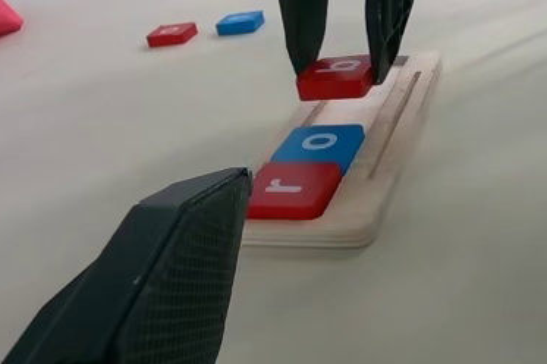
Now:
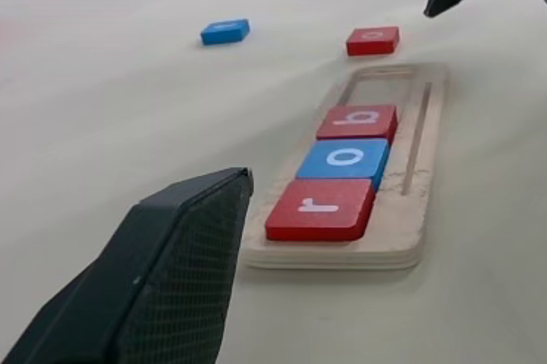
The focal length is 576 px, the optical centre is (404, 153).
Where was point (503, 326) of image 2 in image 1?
[439, 304]
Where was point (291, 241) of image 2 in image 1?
[253, 219]
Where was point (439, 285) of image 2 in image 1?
[388, 264]
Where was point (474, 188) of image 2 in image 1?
[443, 173]
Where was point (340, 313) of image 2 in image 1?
[291, 287]
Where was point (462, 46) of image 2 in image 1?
[460, 35]
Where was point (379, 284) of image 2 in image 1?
[332, 261]
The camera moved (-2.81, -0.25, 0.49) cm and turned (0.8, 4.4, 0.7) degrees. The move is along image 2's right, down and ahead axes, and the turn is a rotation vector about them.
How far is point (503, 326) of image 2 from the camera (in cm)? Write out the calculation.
In image 1: (439, 304)
Lens distortion: small
Without the rotation = (439, 304) rotated by (-0.8, -4.4, -0.7) degrees = (397, 312)
Parallax in x = 397 - 503 = -106 px
Pixels from centre = 397 - 404 = -7 px
Depth = (focal length * move right - pixels from centre * move ahead) / parallax = (576 * (-2.81) - (-7) * 0.49) / (-106) = (-1618.56 - (-3.43)) / (-106) = -1615.13 / (-106) = 15.2 cm
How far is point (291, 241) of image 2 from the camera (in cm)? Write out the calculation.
In image 1: (253, 219)
Lens distortion: small
Without the rotation = (253, 219) rotated by (-0.8, -4.4, -0.7) degrees = (205, 231)
Parallax in x = 205 - 291 = -86 px
Pixels from centre = 205 - 404 = -199 px
Depth = (focal length * move right - pixels from centre * move ahead) / parallax = (576 * (-2.81) - (-199) * 0.49) / (-86) = (-1618.56 - (-97.51)) / (-86) = -1521.05 / (-86) = 17.7 cm
